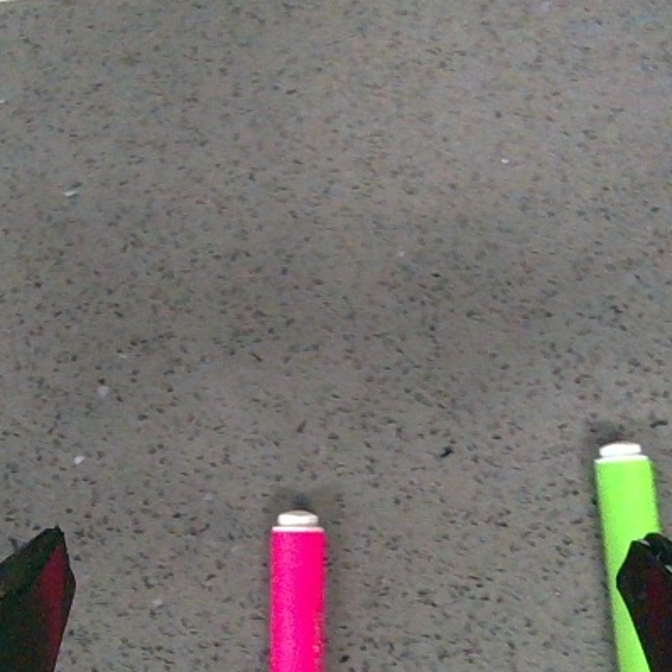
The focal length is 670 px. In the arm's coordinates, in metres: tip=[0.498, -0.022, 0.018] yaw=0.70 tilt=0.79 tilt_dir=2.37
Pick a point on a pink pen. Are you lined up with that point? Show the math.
Pink pen: pixel (296, 654)
Where the gripper would land if it went straight down: (334, 566)
Error right in the picture ≈ -0.011 m
Error up in the picture ≈ -0.025 m
Picture right, in the arm's axes = (cos(yaw), sin(yaw)) = (cos(0.70), sin(0.70)) = (0.765, 0.644)
Picture up, in the arm's axes = (-sin(yaw), cos(yaw)) = (-0.644, 0.765)
Move = error right · picture right + error up · picture up = -0.011 · (0.765, 0.644) + (-0.025) · (-0.644, 0.765) = (0.008, -0.026) m
Goal = tip + move = (0.498, -0.022) + (0.008, -0.026) = (0.506, -0.048) m
Length of the move = √(0.008² + (-0.026)²) = 0.027 m
Lined up (within 0.02 m)? 0.027 ≥ 0.02, so no
